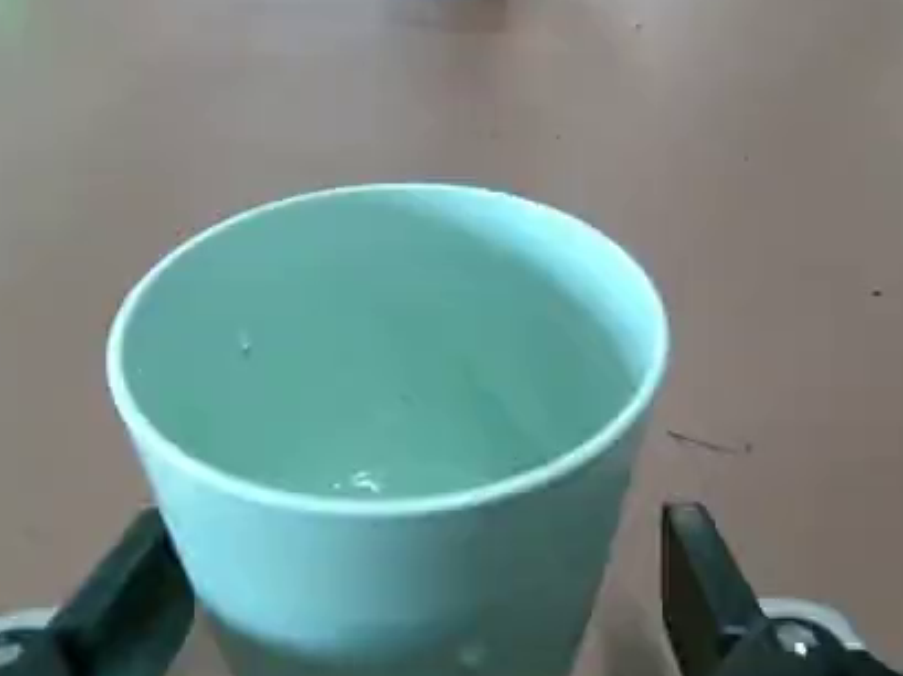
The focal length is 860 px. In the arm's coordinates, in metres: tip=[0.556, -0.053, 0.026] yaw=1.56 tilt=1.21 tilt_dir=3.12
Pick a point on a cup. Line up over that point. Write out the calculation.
Cup: pixel (389, 431)
Where the gripper would land: (435, 619)
Gap right in the picture: about -0.008 m
Gap up in the picture: about 0.015 m
Picture right, in the arm's axes = (cos(yaw), sin(yaw)) = (cos(1.56), sin(1.56)) = (0.011, 1.000)
Picture up, in the arm's axes = (-sin(yaw), cos(yaw)) = (-1.000, 0.011)
Move = gap right * picture right + gap up * picture up = -0.008 * (0.011, 1.000) + 0.015 * (-1.000, 0.011) = (-0.015, -0.008) m
New position = tip + move = (0.556, -0.053) + (-0.015, -0.008) = (0.541, -0.061) m
Distance to move = sqrt((-0.015)^2 + (-0.008)^2) = 0.017 m
Lined up before moving (within 0.02 m)? 0.017 < 0.02, so yes
